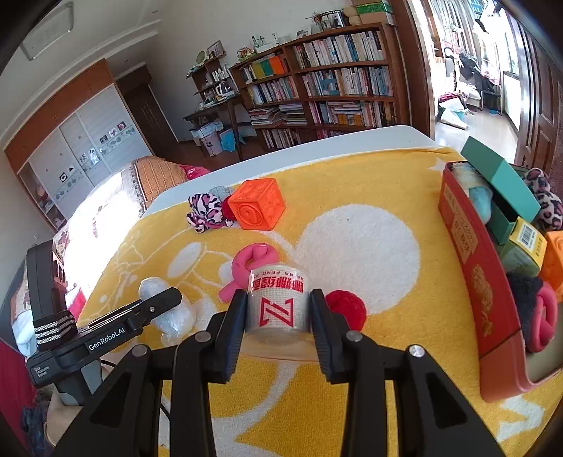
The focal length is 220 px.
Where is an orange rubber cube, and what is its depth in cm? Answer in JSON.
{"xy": [257, 204], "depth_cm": 26.8}
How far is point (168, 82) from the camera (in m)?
2.973
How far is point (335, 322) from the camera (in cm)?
9.0
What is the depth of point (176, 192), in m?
0.579
